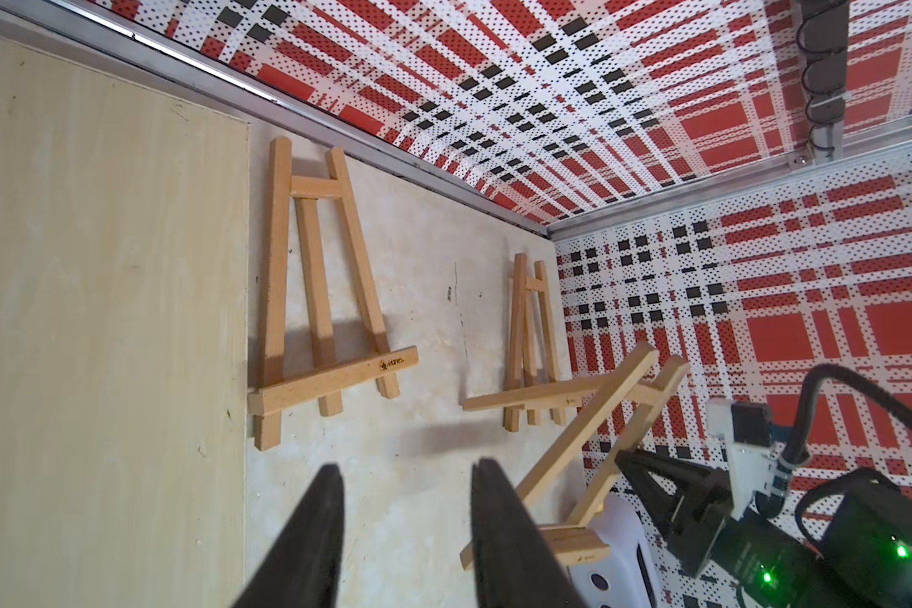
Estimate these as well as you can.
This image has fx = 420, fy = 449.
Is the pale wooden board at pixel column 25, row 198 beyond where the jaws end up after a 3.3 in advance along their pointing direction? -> Yep.
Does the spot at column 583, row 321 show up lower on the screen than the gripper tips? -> Nope.
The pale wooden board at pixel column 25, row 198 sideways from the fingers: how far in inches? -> Probably 10.2 in to the left.
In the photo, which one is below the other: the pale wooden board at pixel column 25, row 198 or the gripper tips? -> The gripper tips appear below the pale wooden board at pixel column 25, row 198 in the photo.
